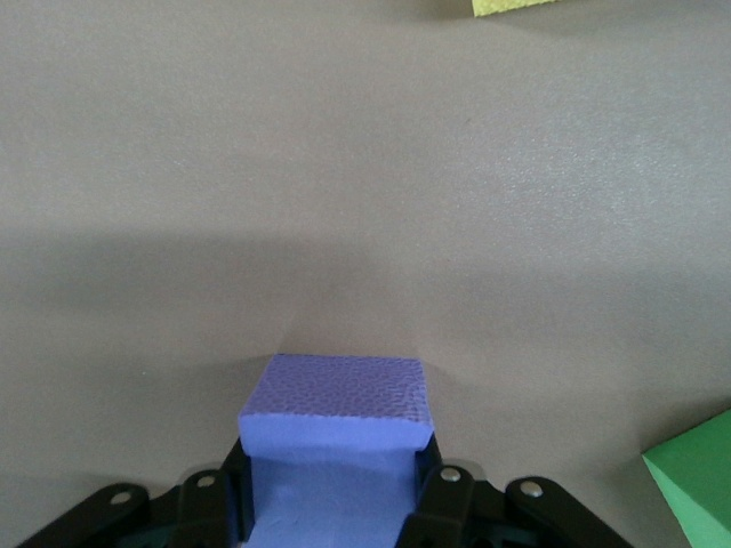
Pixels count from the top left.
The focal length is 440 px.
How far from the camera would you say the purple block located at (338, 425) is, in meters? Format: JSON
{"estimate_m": 0.127}
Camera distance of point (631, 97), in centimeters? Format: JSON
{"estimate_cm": 16.9}
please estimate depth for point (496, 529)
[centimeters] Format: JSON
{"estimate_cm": 10.3}
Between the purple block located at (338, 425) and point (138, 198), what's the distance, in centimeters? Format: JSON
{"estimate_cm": 12.3}
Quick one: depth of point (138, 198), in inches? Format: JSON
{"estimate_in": 7.0}
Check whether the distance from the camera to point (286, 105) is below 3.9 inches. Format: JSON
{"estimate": false}
